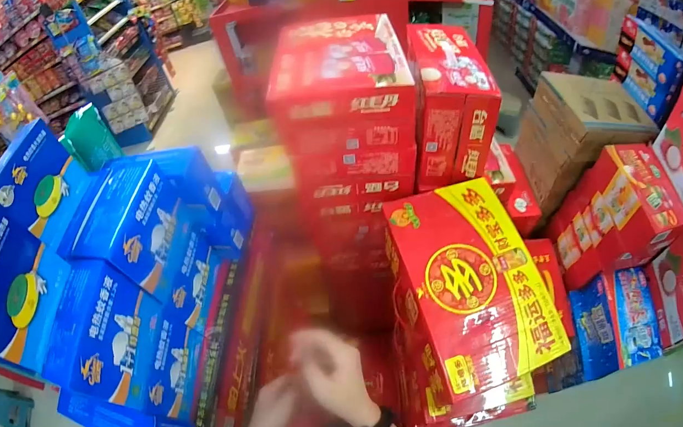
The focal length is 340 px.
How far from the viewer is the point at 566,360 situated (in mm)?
808

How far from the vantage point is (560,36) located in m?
1.82

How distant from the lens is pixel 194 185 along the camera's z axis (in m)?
0.41

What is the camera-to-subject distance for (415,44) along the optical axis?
55.6 cm

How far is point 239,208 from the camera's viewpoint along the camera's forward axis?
1.722 ft

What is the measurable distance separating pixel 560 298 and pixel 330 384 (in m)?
0.84

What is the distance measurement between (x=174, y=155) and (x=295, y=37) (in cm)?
30.6

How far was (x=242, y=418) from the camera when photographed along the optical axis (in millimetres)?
467

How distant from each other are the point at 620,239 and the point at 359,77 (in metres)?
0.80

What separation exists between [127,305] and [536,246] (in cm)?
109.8

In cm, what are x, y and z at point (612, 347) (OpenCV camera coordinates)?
(75.3, 33.6, 64.5)

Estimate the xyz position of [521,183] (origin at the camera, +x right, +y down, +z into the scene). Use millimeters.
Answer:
(612, -112, 1035)

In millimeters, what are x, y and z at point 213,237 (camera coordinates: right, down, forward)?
(-189, 34, 476)

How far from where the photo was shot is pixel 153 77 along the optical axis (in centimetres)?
252.5

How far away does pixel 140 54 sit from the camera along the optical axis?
7.521 feet

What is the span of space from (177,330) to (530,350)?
1.591 feet

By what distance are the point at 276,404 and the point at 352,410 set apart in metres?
0.12

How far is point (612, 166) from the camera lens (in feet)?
2.11
